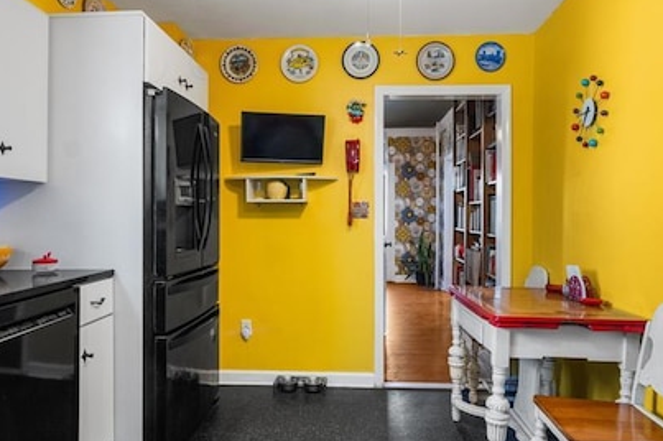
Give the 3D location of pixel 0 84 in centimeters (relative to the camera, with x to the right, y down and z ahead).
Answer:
(-127, -51, 206)

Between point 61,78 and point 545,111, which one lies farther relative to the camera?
point 545,111

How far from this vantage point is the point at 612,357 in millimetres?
2024

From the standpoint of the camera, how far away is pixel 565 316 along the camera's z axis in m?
2.01

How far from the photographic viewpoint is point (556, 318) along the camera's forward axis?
1.99m

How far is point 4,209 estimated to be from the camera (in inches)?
95.1

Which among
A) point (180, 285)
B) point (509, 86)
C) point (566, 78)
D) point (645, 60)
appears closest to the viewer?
point (645, 60)

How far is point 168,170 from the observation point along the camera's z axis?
2.43 m

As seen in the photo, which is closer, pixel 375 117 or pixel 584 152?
pixel 584 152

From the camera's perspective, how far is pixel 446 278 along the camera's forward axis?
800cm

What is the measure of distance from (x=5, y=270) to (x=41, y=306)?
0.74 metres

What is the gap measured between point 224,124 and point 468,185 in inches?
139

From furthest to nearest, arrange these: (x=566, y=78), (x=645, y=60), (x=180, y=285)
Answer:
(x=566, y=78) > (x=180, y=285) > (x=645, y=60)

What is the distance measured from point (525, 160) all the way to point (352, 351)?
1804 mm

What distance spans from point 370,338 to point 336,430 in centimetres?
94

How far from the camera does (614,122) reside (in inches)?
95.3

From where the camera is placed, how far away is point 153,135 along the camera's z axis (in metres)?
2.41

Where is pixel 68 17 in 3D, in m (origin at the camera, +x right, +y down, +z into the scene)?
(-1.18, -0.91, 2.43)

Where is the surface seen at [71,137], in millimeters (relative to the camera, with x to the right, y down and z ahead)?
(-1180, -371, 2417)

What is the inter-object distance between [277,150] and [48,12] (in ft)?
5.02

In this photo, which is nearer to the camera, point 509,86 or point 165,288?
point 165,288

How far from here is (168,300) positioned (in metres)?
2.42

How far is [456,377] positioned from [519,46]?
230 centimetres
